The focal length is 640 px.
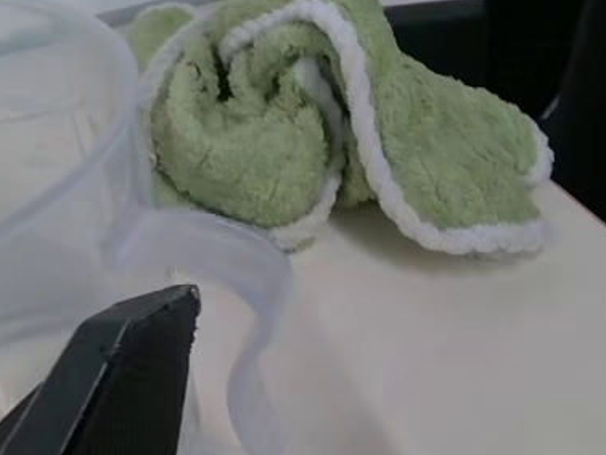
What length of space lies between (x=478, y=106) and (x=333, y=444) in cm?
14.2

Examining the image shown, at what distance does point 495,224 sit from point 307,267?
0.220ft

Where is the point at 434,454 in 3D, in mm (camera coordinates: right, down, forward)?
(36, 61, 168)

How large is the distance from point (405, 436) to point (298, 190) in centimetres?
8.9

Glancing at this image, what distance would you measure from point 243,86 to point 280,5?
0.100ft

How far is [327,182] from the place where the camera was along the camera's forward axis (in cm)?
21.9

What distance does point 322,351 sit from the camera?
19.5 centimetres

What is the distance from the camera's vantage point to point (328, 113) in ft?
0.727

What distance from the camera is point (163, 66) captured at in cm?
25.2

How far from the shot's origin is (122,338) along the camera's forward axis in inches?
2.83

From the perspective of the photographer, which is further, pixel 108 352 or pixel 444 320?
pixel 444 320

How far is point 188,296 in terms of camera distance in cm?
9.5

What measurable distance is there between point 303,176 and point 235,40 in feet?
0.196

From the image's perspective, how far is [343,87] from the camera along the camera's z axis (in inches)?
8.47

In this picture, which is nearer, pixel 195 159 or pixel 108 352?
pixel 108 352

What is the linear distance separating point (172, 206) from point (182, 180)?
0.035 ft

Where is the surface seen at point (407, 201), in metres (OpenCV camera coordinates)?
(0.034, -0.008, 0.209)

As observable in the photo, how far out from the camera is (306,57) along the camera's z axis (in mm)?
218

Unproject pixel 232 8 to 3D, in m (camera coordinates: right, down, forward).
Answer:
(-0.027, -0.082, 0.245)

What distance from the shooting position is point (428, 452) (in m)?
0.168
